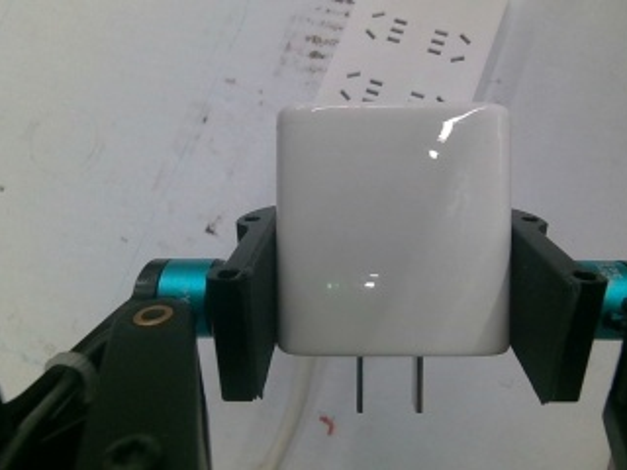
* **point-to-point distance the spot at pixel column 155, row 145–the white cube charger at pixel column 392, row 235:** 24.7 centimeters
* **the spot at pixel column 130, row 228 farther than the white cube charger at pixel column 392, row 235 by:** 19.8 centimeters
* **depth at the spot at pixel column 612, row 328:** 7.5 centimeters
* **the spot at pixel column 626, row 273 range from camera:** 7.7 centimeters
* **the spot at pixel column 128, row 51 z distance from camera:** 31.3 centimeters
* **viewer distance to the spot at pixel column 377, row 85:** 24.3 centimeters
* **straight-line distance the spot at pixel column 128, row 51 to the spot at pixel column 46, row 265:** 15.7 centimeters
